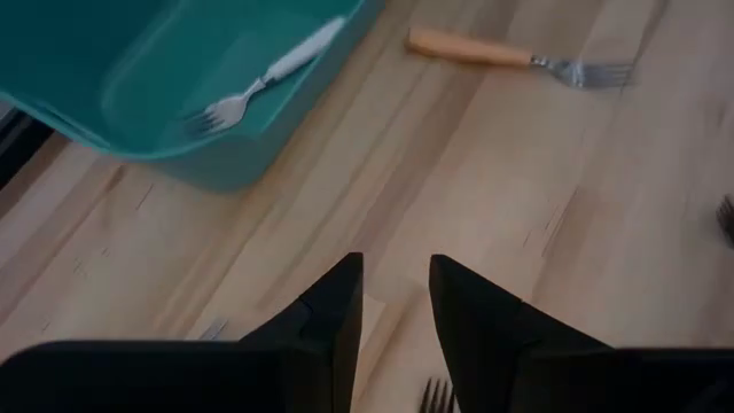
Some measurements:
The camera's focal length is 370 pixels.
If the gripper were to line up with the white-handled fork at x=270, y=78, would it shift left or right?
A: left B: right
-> A
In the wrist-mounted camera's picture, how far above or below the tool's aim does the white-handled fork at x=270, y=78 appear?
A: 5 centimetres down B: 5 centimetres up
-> B
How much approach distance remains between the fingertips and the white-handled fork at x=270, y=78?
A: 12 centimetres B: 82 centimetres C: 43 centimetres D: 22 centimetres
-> D
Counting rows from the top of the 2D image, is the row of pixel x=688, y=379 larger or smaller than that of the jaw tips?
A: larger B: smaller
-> A
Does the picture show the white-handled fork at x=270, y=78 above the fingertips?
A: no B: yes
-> B
